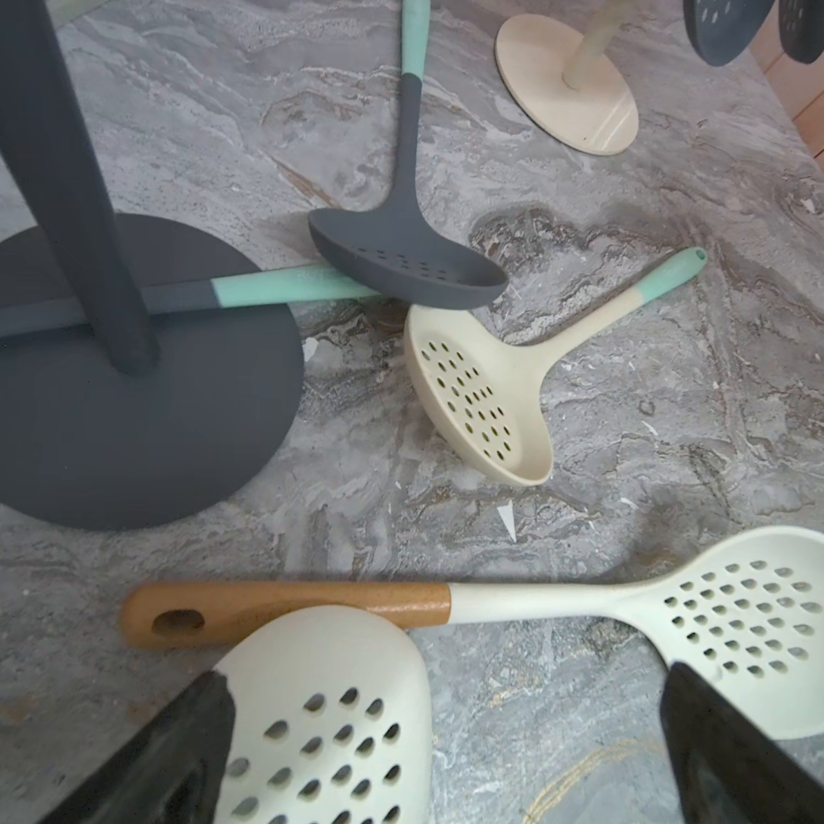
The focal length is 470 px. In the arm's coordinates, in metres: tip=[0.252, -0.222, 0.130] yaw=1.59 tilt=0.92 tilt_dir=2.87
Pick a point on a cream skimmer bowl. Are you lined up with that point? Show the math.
Cream skimmer bowl: at (328, 719)
Spot straight below the gripper: (364, 664)
Error right in the picture ≈ -0.012 m
Error up in the picture ≈ -0.015 m
Picture right, in the arm's axes = (cos(yaw), sin(yaw)) = (cos(1.59), sin(1.59)) = (-0.019, 1.000)
Picture up, in the arm's axes = (-sin(yaw), cos(yaw)) = (-1.000, -0.019)
Move = error right × picture right + error up × picture up = -0.012 × (-0.019, 1.000) + (-0.015) × (-1.000, -0.019) = (0.015, -0.012) m
New position = tip + move = (0.252, -0.222) + (0.015, -0.012) = (0.267, -0.234) m
Distance to move = √(0.015² + (-0.012)²) = 0.019 m
Lined up (within 0.02 m)? 0.019 < 0.02, so yes
